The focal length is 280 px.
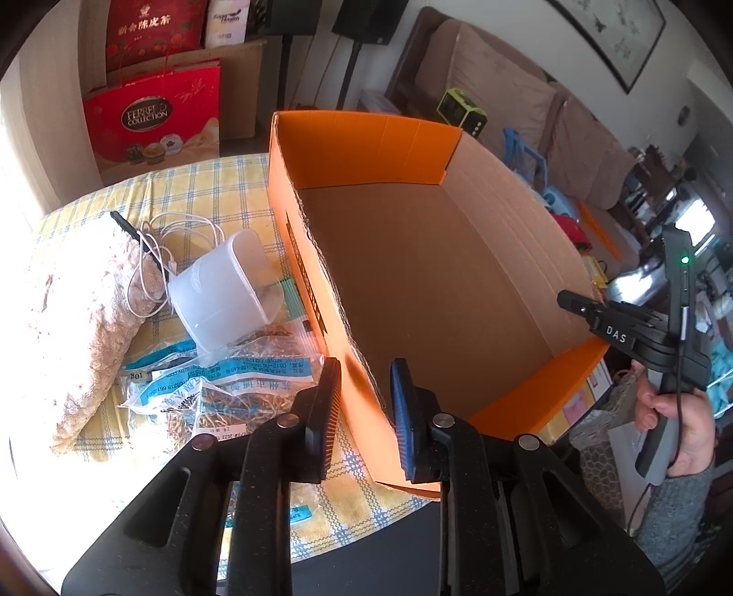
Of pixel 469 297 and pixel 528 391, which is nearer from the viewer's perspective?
pixel 528 391

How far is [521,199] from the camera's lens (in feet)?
0.889

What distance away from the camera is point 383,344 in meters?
0.219

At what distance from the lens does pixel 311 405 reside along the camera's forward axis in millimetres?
85

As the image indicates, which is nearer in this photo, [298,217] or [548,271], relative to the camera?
[298,217]

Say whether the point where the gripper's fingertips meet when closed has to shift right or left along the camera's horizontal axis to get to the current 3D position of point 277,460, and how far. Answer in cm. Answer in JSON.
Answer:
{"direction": "left", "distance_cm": 2.1}

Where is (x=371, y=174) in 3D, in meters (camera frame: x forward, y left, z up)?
(0.309, -0.009, 0.141)

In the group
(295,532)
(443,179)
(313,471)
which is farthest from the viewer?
(443,179)

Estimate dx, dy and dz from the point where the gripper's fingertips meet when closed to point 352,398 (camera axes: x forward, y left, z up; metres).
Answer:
(0.007, 0.005, -0.017)

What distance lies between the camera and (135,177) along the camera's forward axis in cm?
24.0

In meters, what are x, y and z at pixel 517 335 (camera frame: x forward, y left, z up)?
(0.264, -0.161, -0.041)

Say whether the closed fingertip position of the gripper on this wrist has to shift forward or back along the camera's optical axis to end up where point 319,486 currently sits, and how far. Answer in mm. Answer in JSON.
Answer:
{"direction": "forward", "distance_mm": 24}

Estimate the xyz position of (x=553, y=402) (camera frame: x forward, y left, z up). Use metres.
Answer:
(0.145, -0.123, -0.069)

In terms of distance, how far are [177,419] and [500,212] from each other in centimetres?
36.3

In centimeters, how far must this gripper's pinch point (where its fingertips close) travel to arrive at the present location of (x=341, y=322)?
2.8

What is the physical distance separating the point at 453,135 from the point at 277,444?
365 millimetres

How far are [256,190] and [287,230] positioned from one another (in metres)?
0.111

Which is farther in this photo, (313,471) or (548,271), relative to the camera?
(548,271)

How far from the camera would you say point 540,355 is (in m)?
0.260

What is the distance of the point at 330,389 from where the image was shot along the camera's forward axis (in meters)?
0.091

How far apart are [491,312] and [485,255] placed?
0.080 meters

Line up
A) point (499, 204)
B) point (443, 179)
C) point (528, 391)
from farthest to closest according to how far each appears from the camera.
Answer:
1. point (443, 179)
2. point (499, 204)
3. point (528, 391)

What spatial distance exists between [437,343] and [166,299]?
216 mm

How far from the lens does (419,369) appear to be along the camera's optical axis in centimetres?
21.6

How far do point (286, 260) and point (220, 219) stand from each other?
86 mm

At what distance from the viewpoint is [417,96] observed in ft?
2.432

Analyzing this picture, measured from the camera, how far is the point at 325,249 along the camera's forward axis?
0.834 ft
